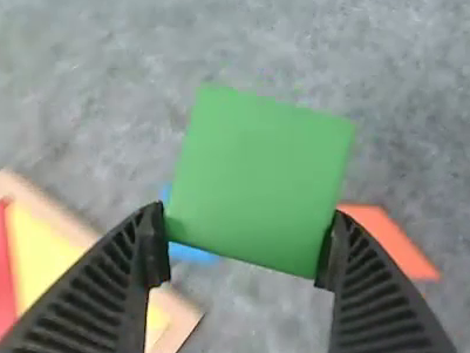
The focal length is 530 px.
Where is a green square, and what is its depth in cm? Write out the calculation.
Location: (261, 171)
Endpoints: (180, 158), (337, 202)
Span in pixels = √((337 − 180)² + (202 − 158)²) = 163 px
Actual span ≈ 3.6 cm
Depth = focal length × actual span ÷ span in pixels = 530 × 3.6 ÷ 163 = 11.7 cm
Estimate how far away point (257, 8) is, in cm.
28.9
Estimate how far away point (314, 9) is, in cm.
28.9
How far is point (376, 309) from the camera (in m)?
0.094
